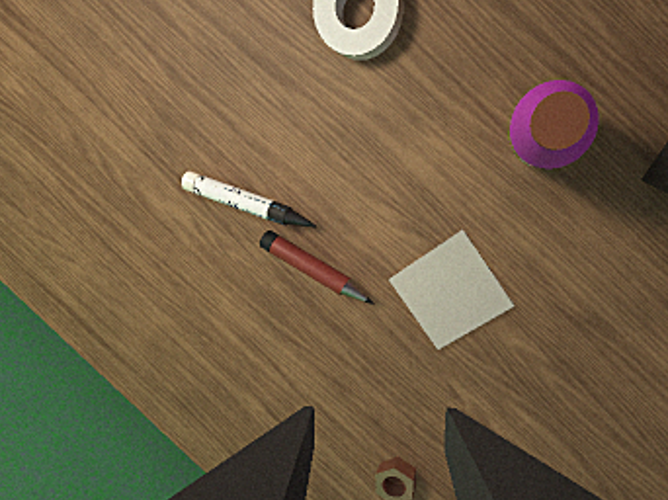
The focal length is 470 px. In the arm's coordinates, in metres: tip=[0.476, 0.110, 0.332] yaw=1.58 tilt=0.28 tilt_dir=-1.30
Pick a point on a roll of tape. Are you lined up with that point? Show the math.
Roll of tape: pixel (334, 0)
Where the gripper would land: (455, 266)
Error right in the image ≈ -0.105 m
Error up in the image ≈ 0.206 m
Image right, in the arm's axes = (cos(yaw), sin(yaw)) = (cos(1.58), sin(1.58)) = (-0.009, 1.000)
Image up, in the arm's axes = (-sin(yaw), cos(yaw)) = (-1.000, -0.009)
Move = error right × image right + error up × image up = -0.105 × (-0.009, 1.000) + 0.206 × (-1.000, -0.009) = (-0.205, -0.107) m
Target = tip + move = (0.476, 0.110) + (-0.205, -0.107) = (0.271, 0.003) m
Distance to move = √((-0.205)² + (-0.107)²) = 0.231 m
Lined up (within 0.02 m)? 0.231 ≥ 0.02, so no
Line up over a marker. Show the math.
Marker: pixel (311, 266)
Where the gripper would land: (455, 266)
Error right in the image ≈ -0.129 m
Error up in the image ≈ -0.007 m
Image right, in the arm's axes = (cos(yaw), sin(yaw)) = (cos(1.58), sin(1.58)) = (-0.009, 1.000)
Image up, in the arm's axes = (-sin(yaw), cos(yaw)) = (-1.000, -0.009)
Move = error right × image right + error up × image up = -0.129 × (-0.009, 1.000) + (-0.007) × (-1.000, -0.009) = (0.008, -0.129) m
Target = tip + move = (0.476, 0.110) + (0.008, -0.129) = (0.484, -0.019) m
Distance to move = √(0.008² + (-0.129)²) = 0.129 m
Lined up already (within 0.02 m)? 0.129 ≥ 0.02, so no
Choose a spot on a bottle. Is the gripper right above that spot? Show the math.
Bottle: pixel (553, 124)
Where the gripper would land: (455, 266)
Error right in the image ≈ 0.058 m
Error up in the image ≈ 0.109 m
Image right, in the arm's axes = (cos(yaw), sin(yaw)) = (cos(1.58), sin(1.58)) = (-0.009, 1.000)
Image up, in the arm's axes = (-sin(yaw), cos(yaw)) = (-1.000, -0.009)
Move = error right × image right + error up × image up = 0.058 × (-0.009, 1.000) + 0.109 × (-1.000, -0.009) = (-0.110, 0.057) m
Target = tip + move = (0.476, 0.110) + (-0.110, 0.057) = (0.366, 0.167) m
Distance to move = √((-0.110)² + 0.057²) = 0.124 m
Lined up (within 0.02 m)? 0.124 ≥ 0.02, so no
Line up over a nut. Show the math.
Nut: pixel (395, 489)
Where the gripper would land: (455, 266)
Error right in the image ≈ -0.044 m
Error up in the image ≈ -0.241 m
Image right, in the arm's axes = (cos(yaw), sin(yaw)) = (cos(1.58), sin(1.58)) = (-0.009, 1.000)
Image up, in the arm's axes = (-sin(yaw), cos(yaw)) = (-1.000, -0.009)
Move = error right × image right + error up × image up = -0.044 × (-0.009, 1.000) + (-0.241) × (-1.000, -0.009) = (0.241, -0.042) m
Target = tip + move = (0.476, 0.110) + (0.241, -0.042) = (0.717, 0.068) m
Distance to move = √(0.241² + (-0.042)²) = 0.245 m
Lined up already (within 0.02 m)? 0.245 ≥ 0.02, so no
